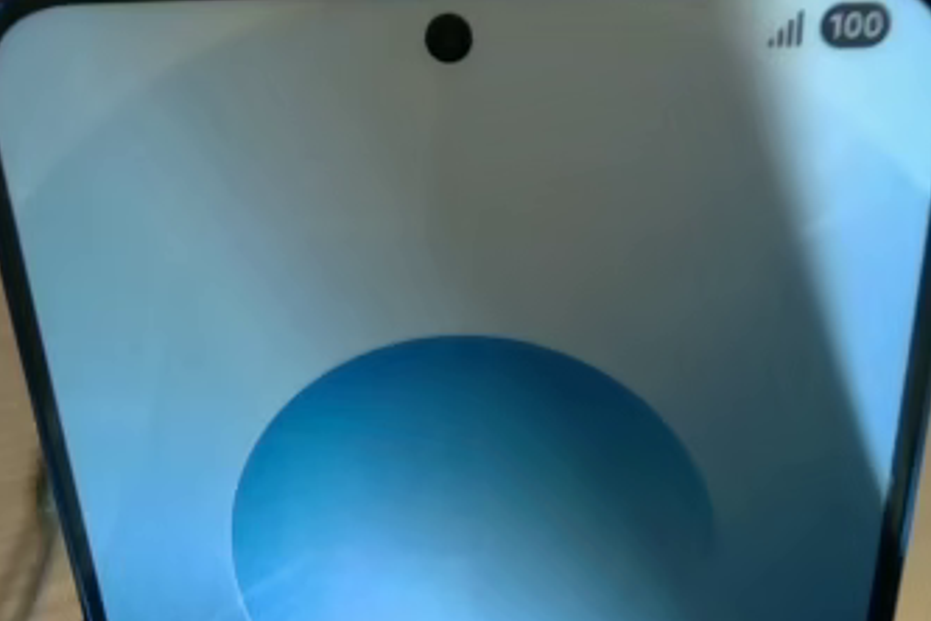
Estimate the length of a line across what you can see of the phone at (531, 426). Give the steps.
Physical size: about 7.7 cm
Opposite edges: (42, 440), (925, 416)
Apparent size = sqrt((925 - 42)^2 + (440 - 416)^2) = 883 px
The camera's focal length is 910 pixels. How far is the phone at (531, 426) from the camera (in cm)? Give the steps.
Depth = focal length * physical size / apparent size = 910 * 7.7 / 883 = 7.9 cm
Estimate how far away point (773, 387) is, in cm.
7.6
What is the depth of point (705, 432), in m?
0.078
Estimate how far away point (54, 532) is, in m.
0.316
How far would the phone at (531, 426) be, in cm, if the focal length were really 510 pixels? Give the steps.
Depth = focal length * physical size / apparent size = 510 * 7.7 / 883 = 4.4 cm
